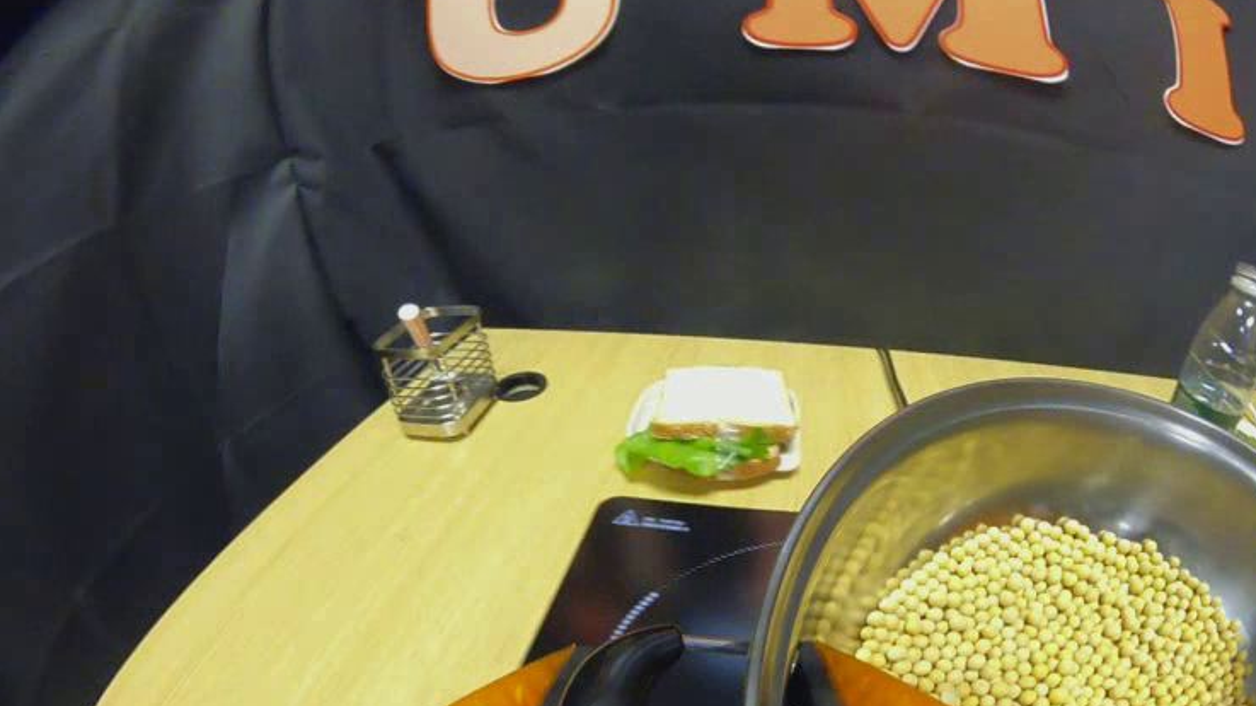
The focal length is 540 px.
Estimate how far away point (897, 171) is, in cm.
52.1
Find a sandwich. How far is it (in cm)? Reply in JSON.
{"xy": [721, 425], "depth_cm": 41.3}
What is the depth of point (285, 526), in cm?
37.9
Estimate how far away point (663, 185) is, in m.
0.601
